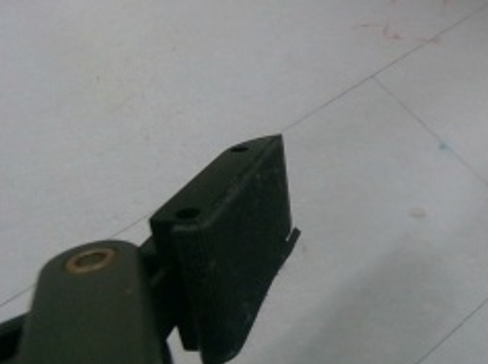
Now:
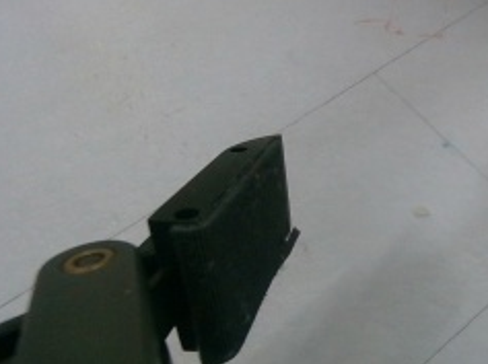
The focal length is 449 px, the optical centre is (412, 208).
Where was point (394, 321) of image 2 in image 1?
[391, 320]
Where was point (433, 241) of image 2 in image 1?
[429, 241]
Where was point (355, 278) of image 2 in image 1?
[352, 277]
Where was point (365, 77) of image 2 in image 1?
[363, 80]
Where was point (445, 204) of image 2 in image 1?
[442, 205]
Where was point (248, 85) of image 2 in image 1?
[247, 88]
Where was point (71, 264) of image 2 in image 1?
on the gripper
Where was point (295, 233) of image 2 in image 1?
[295, 233]
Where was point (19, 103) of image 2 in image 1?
[21, 105]
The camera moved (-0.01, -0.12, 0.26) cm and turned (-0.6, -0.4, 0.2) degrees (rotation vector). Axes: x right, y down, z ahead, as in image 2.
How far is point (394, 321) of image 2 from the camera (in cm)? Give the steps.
In image 1: (391, 320)
Lens distortion: small
With the camera's turn undone = (391, 320) rotated by (0.6, 0.4, -0.2) degrees = (395, 315)
Shift in y = 315 - 321 = -6 px, too small to triangulate
Depth by eye ≈ 12.9 cm
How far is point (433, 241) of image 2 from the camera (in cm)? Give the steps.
In image 1: (429, 241)
Lens distortion: small
With the camera's turn undone = (429, 241) rotated by (0.6, 0.4, -0.2) degrees = (432, 236)
Shift in y = 236 - 241 = -5 px, too small to triangulate
Depth by eye ≈ 14.0 cm
